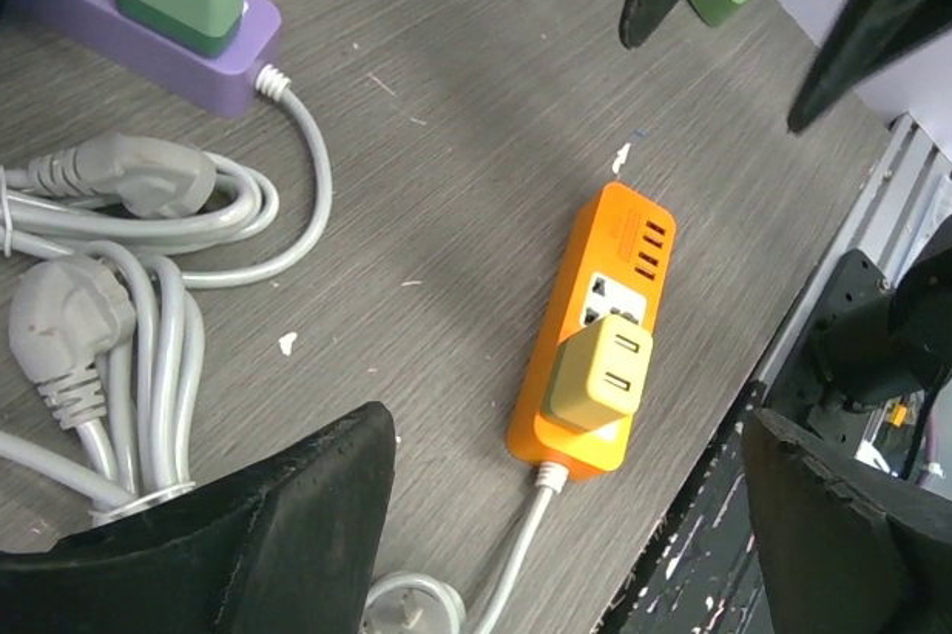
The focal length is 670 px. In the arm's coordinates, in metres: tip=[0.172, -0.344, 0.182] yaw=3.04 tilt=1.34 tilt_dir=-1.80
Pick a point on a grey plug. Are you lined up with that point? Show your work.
Grey plug: pixel (70, 310)
Spot straight below the gripper: (384, 530)
Offset right in the picture ≈ -0.120 m
Offset up in the picture ≈ 0.052 m
Picture right, in the arm's axes = (cos(yaw), sin(yaw)) = (cos(3.04), sin(3.04)) = (-0.995, 0.101)
Picture up, in the arm's axes = (-sin(yaw), cos(yaw)) = (-0.101, -0.995)
Move = offset right × picture right + offset up × picture up = -0.120 × (-0.995, 0.101) + 0.052 × (-0.101, -0.995) = (0.114, -0.064) m
Goal = tip + move = (0.172, -0.344) + (0.114, -0.064) = (0.286, -0.408) m
Length of the move = √(0.114² + (-0.064)²) = 0.131 m
Lined up (within 0.02 m)? 0.131 ≥ 0.02, so no
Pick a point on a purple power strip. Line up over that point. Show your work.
Purple power strip: pixel (210, 82)
Spot straight below the gripper: (384, 530)
Offset right in the picture ≈ -0.105 m
Offset up in the picture ≈ 0.176 m
Picture right, in the arm's axes = (cos(yaw), sin(yaw)) = (cos(3.04), sin(3.04)) = (-0.995, 0.101)
Picture up, in the arm's axes = (-sin(yaw), cos(yaw)) = (-0.101, -0.995)
Move = offset right × picture right + offset up × picture up = -0.105 × (-0.995, 0.101) + 0.176 × (-0.101, -0.995) = (0.087, -0.186) m
Goal = tip + move = (0.172, -0.344) + (0.087, -0.186) = (0.259, -0.530) m
Length of the move = √(0.087² + (-0.186)²) = 0.205 m
Lined up before moving (within 0.02 m)? 0.205 ≥ 0.02, so no
